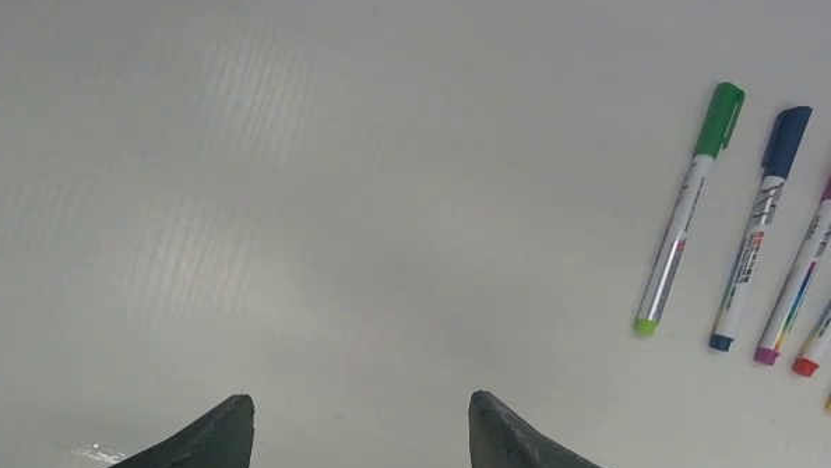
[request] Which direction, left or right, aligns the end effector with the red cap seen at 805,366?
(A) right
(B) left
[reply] A
